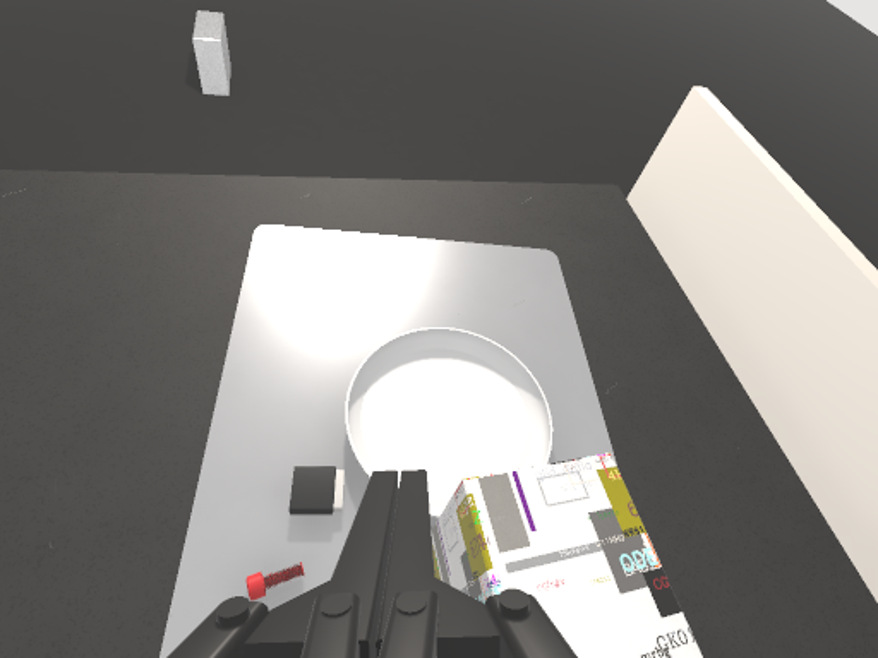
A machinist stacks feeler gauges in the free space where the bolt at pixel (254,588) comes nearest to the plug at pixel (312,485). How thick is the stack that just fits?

3 centimeters.

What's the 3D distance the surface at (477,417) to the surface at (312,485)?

15 centimeters.

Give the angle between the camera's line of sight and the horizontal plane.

52°.

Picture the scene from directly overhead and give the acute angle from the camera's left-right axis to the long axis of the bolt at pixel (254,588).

22°.

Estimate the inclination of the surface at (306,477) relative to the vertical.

90°.

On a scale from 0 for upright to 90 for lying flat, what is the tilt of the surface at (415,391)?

90°.

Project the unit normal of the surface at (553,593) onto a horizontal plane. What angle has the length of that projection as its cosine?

90°.

